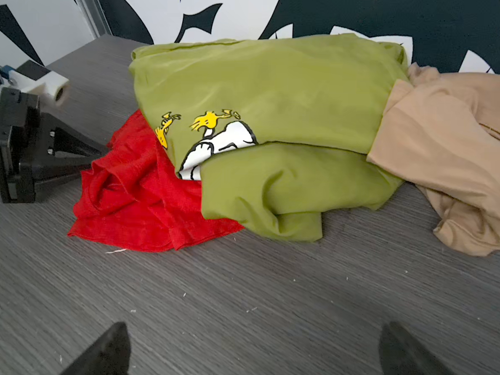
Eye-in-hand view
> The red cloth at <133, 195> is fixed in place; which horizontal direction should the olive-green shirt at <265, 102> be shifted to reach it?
left
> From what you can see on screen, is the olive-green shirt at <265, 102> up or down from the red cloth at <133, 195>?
up
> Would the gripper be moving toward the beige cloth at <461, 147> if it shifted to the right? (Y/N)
Y
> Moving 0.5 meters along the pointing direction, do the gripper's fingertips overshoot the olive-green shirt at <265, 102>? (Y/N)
Y
